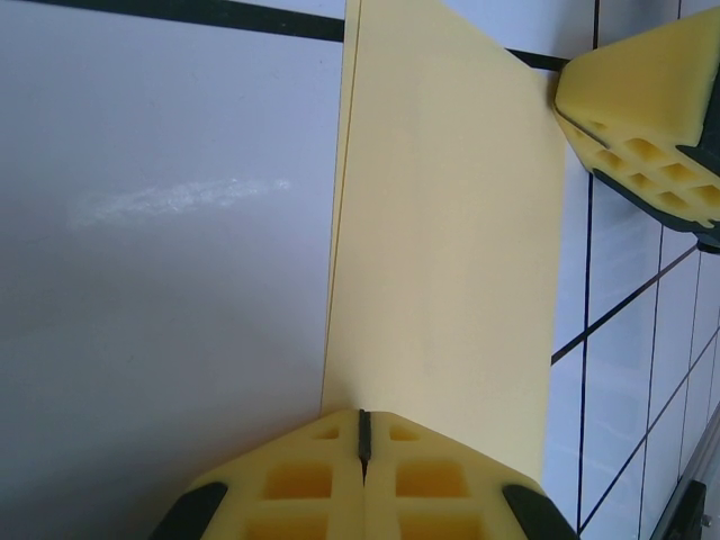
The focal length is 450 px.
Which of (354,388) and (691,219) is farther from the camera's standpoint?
(691,219)

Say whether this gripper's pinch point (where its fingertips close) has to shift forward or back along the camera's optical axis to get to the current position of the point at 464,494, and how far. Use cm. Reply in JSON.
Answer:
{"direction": "back", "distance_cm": 2.8}

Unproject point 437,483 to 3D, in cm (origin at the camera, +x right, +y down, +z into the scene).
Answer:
(1.3, 3.4, 7.2)

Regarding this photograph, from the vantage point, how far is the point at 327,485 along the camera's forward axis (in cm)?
7.2

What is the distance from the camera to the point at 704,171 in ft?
0.378

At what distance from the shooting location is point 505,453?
0.145 meters

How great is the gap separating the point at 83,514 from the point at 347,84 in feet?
0.266

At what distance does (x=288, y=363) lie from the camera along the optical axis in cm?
8.2

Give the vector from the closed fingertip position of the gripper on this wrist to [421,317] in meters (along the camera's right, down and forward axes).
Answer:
(0.014, -0.023, 0.013)

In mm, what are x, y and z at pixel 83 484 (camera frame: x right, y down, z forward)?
(-38, 29, 61)

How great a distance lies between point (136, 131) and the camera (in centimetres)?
6.0

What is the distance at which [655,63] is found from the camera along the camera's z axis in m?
0.115

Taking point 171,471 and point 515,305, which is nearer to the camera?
point 171,471

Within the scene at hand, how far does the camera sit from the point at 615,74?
0.122m

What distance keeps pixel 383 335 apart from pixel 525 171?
71 mm

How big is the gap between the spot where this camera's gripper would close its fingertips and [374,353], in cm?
1.7

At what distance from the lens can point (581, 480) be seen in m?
0.199

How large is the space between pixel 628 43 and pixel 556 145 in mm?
33

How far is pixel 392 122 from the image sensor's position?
0.092 m

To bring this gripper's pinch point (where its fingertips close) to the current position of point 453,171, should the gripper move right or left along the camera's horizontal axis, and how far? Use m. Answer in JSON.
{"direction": "right", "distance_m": 0.022}

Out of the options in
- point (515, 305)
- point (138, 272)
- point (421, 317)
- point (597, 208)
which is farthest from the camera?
point (597, 208)

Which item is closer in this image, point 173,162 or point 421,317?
point 173,162

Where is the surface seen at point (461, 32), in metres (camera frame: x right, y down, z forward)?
(0.024, -0.056, 0.104)

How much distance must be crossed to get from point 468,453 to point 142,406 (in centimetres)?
5.1

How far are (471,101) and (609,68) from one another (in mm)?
47

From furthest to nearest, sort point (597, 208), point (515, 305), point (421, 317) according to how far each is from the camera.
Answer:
point (597, 208) > point (515, 305) > point (421, 317)

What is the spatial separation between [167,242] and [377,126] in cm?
4.7
